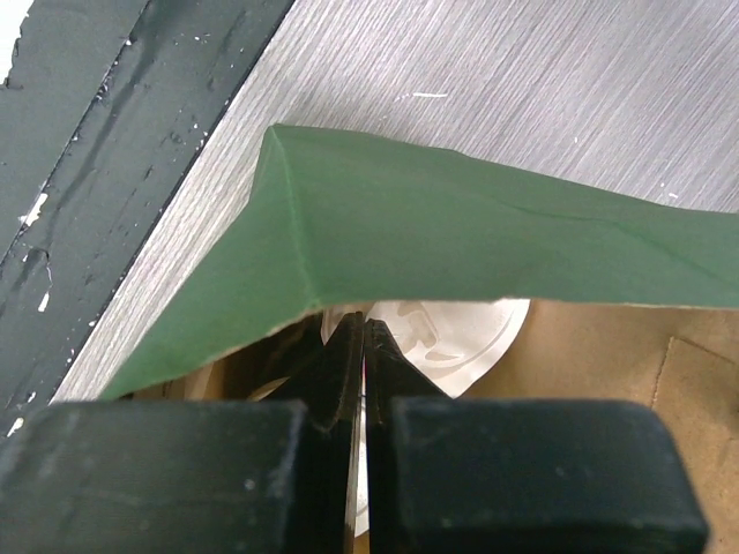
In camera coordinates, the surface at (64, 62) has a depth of 23.8 cm.
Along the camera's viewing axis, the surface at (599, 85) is 33.3 cm out.
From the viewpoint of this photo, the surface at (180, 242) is 29.0 cm away.
